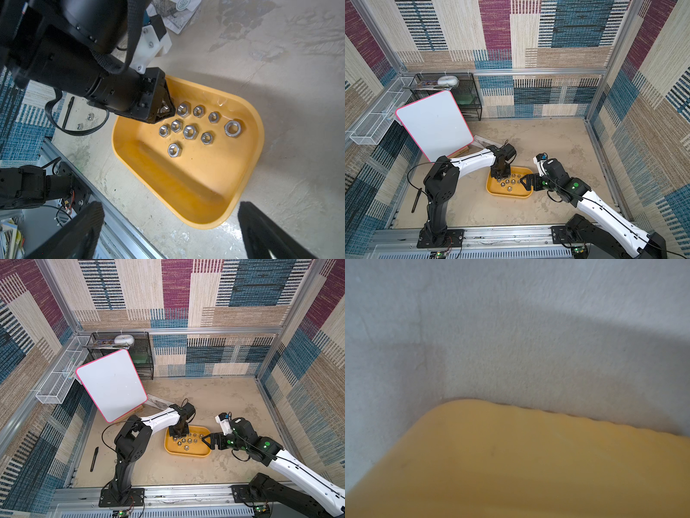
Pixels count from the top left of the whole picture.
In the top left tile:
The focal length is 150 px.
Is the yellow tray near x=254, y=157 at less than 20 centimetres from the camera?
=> Yes
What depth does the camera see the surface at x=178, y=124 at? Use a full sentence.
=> The camera is separated from the surface at x=178, y=124 by 29.3 centimetres.
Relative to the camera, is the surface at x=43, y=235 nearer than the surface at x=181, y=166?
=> No
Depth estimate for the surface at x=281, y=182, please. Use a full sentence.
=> The picture puts the surface at x=281, y=182 at a depth of 19.6 centimetres.
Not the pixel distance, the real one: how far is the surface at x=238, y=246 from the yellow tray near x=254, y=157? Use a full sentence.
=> The actual distance between the surface at x=238, y=246 and the yellow tray near x=254, y=157 is close to 13.5 centimetres.
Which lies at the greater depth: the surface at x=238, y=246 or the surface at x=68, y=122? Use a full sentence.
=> In terms of distance to the camera, between the surface at x=238, y=246 and the surface at x=68, y=122 the larger belongs to the surface at x=68, y=122.
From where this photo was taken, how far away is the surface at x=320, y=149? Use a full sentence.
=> The camera sees the surface at x=320, y=149 at a depth of 18.3 centimetres.
